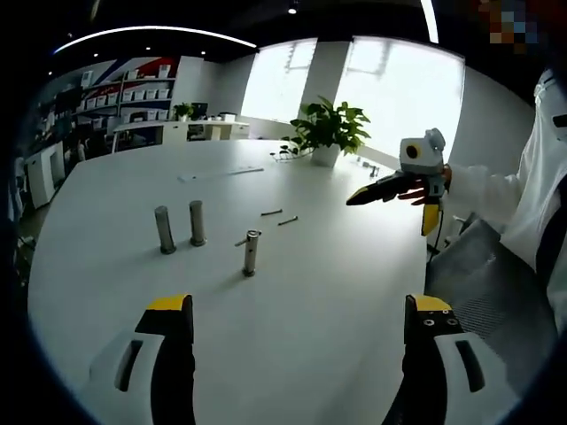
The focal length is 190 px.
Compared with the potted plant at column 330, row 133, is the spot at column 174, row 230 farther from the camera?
no
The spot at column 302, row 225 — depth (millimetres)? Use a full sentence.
The spot at column 302, row 225 appears at a camera distance of 369 millimetres.
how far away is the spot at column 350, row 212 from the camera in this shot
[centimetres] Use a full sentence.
Looking through the camera, the spot at column 350, row 212 is about 47.9 centimetres away.
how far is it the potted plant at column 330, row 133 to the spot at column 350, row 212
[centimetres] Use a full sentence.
As the crow flies, the potted plant at column 330, row 133 to the spot at column 350, row 212 is 51.8 centimetres.
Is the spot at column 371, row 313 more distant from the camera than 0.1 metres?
yes
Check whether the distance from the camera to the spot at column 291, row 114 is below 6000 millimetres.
yes
